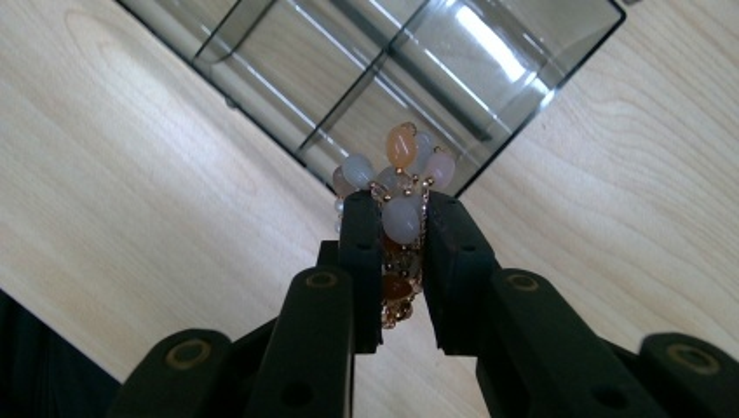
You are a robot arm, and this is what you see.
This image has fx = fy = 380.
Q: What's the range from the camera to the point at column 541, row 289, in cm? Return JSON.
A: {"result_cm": 6.9}
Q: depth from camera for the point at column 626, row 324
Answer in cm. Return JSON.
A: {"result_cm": 20.3}
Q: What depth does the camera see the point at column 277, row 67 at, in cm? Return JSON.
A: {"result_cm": 18.5}
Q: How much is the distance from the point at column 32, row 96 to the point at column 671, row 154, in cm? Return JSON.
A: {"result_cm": 32.4}
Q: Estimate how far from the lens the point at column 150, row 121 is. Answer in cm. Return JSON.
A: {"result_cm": 19.0}
